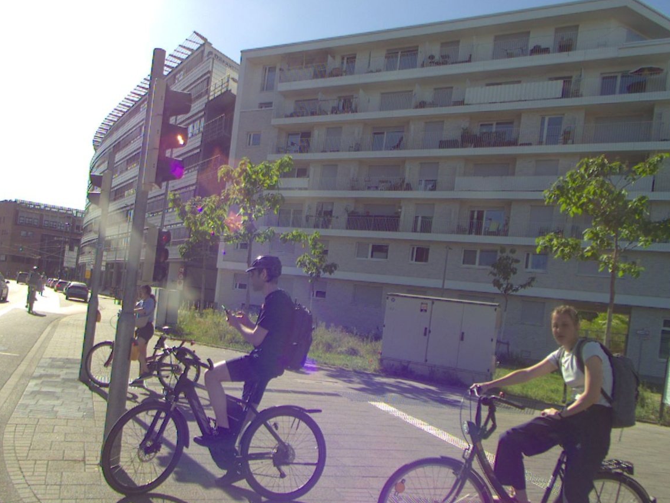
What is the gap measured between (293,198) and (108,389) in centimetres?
3791

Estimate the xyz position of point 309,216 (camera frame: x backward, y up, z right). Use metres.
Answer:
(-44.81, 2.52, -1.99)

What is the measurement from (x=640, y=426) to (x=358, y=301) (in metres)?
39.8

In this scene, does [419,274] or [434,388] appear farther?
[419,274]

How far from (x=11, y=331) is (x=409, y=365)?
1031cm

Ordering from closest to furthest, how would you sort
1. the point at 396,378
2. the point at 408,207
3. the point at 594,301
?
the point at 396,378
the point at 594,301
the point at 408,207

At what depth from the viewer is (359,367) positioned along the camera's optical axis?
14.5 metres

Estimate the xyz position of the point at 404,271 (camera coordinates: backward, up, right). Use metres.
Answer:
(-41.66, -1.34, 4.66)

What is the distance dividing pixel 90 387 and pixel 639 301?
114 ft

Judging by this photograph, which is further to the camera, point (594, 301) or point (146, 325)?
point (594, 301)

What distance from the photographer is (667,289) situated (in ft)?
117

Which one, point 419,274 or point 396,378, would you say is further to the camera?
point 419,274

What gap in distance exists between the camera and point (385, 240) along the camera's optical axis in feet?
139

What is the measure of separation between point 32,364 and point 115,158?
3.92 m

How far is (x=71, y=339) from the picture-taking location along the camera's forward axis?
14.3 metres

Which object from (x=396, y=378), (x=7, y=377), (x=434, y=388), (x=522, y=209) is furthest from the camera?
(x=522, y=209)

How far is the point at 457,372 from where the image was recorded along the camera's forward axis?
13720mm

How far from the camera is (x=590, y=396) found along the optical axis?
144 inches

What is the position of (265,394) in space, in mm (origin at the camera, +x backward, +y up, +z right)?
(-4631, -1116, -560)

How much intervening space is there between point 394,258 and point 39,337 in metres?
30.4

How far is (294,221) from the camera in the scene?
44.8m

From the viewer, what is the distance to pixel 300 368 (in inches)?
177

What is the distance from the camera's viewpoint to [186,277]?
5792 centimetres
